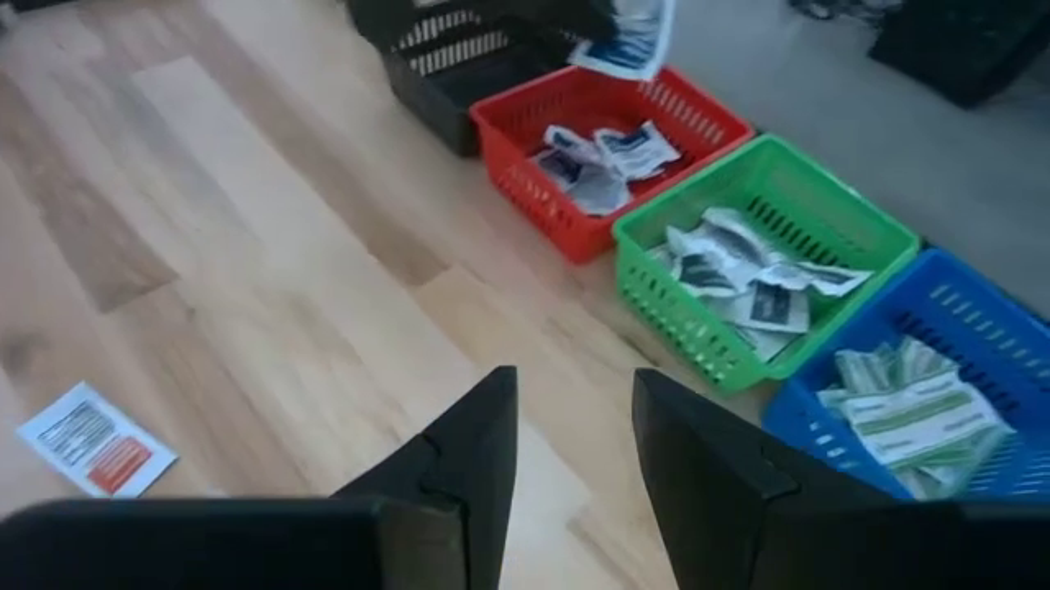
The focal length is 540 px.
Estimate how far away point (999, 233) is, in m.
1.810
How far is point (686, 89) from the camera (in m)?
0.366
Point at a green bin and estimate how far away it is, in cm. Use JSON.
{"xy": [811, 213], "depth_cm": 34.2}
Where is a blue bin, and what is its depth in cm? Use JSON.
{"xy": [939, 304], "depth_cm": 31.1}
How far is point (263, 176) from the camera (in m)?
0.340
